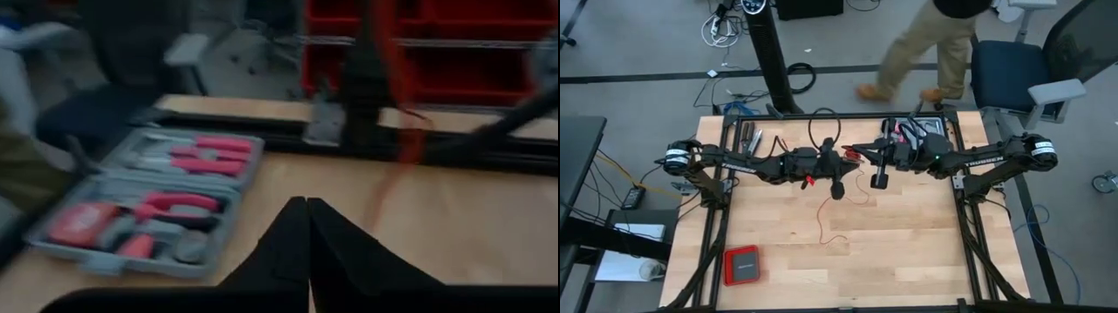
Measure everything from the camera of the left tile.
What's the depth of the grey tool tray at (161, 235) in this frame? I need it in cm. about 38.2 cm
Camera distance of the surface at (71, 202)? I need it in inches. about 16.5 in
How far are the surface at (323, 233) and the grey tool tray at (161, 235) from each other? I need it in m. about 0.338 m
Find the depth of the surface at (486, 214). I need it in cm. about 42.7 cm
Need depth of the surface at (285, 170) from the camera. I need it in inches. about 20.0 in
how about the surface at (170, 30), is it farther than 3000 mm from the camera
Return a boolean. false
